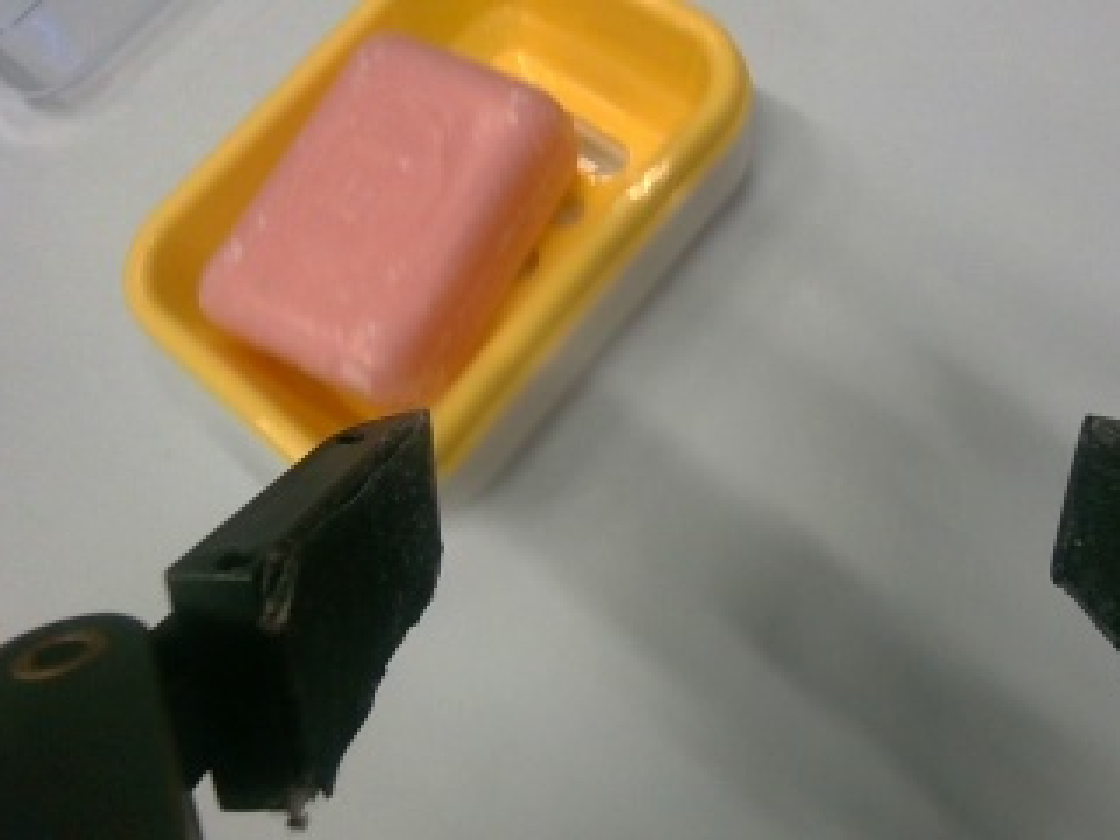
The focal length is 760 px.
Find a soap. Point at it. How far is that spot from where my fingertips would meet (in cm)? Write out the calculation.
Where the fingertips would meet: pixel (730, 478), depth ≈ 11.2 cm
Soap: pixel (369, 257), depth ≈ 15.2 cm
Ahead = object depth - fingertip depth = 15.2 - 11.2 = 4.0 cm
Right of the fingertips ≈ -6.9 cm
Down from the fingertips ≈ -4.1 cm
Distance = sqrt(ahead^2 + right^2 + down^2) = sqrt(4.0^2 + (-6.9)^2 + (-4.1)^2) = 9.0 cm
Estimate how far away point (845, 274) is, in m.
0.185
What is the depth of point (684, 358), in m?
0.183
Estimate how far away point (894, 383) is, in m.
0.176
